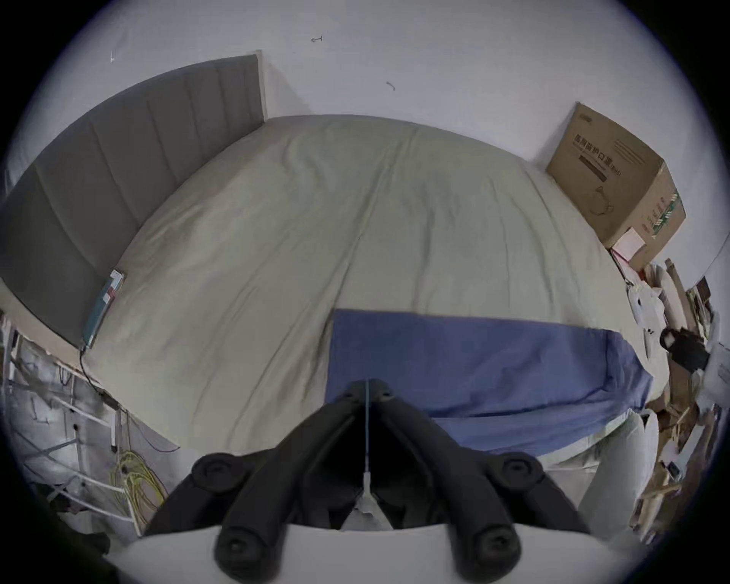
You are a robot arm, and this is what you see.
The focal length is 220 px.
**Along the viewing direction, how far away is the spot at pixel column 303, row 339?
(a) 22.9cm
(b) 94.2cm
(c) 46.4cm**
a

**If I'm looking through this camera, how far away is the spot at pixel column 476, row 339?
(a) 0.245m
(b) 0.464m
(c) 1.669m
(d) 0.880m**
a

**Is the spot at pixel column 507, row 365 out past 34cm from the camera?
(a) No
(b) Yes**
a

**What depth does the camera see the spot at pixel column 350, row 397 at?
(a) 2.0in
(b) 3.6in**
b

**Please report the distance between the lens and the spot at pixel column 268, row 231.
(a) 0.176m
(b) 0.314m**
b

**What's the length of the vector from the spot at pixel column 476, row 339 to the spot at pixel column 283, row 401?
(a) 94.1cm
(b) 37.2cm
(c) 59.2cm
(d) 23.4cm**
d

